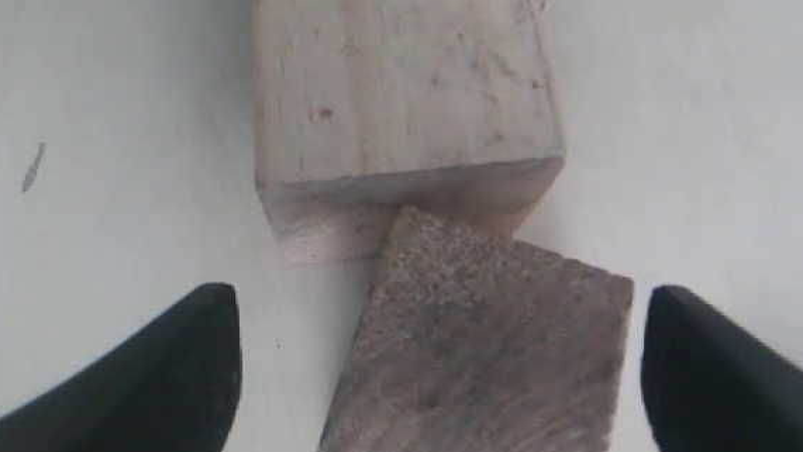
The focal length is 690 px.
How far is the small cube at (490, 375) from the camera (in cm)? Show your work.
Actual size ≈ 4.6 cm
Edges: (355, 332), (611, 415)
Apparent size = √((611 − 355)² + (415 − 332)²) = 269 px
Depth = focal length × actual size ÷ apparent size = 690 × 4.6 ÷ 269 = 11.8 cm
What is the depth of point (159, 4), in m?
0.20
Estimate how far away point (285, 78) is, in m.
0.13
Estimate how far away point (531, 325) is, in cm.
12.5
